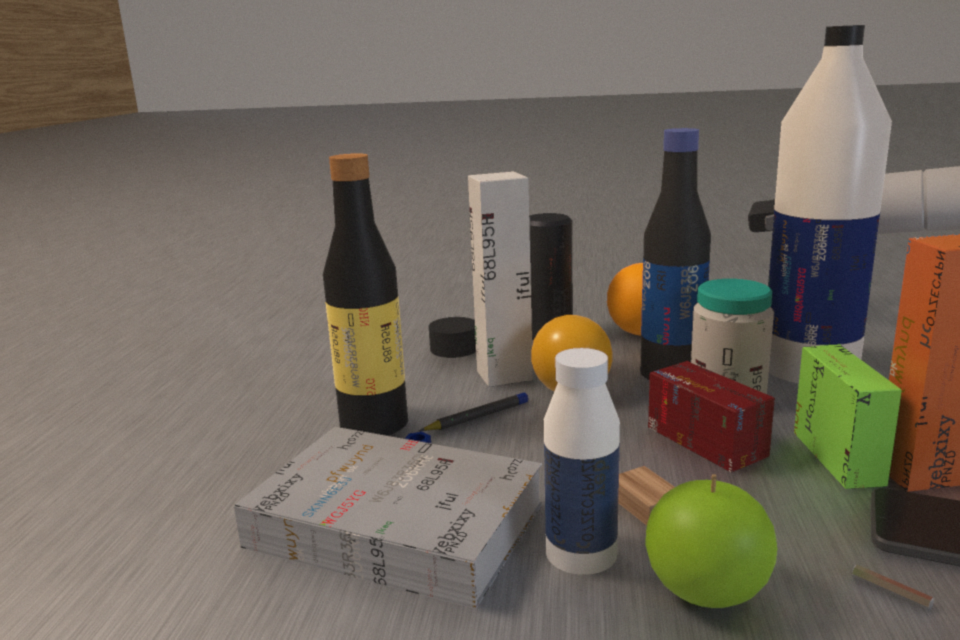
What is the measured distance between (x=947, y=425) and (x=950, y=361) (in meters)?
0.05

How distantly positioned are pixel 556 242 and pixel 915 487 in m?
0.40

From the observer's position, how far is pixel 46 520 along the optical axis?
0.56 m

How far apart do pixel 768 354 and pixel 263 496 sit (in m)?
0.43

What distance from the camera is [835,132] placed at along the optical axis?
2.109ft

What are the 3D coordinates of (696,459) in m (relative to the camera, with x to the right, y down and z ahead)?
(0.167, 0.108, 0.599)

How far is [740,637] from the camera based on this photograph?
419 mm

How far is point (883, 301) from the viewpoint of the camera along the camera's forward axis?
931 millimetres

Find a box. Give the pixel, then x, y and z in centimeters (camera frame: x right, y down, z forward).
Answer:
(846, 415), at (25.6, 6.7, 54.3)

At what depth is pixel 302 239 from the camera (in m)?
1.38

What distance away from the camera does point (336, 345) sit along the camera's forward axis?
2.089 feet

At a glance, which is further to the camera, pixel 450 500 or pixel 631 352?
pixel 631 352

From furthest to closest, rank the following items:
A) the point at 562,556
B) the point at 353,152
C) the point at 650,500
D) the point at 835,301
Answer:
the point at 353,152 > the point at 835,301 > the point at 650,500 > the point at 562,556

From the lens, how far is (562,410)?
449 mm

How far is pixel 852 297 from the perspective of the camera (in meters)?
0.69

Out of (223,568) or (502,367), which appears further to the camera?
(502,367)

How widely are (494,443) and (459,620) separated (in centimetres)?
20.9

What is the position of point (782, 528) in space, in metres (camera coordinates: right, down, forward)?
(0.199, 0.137, 0.511)
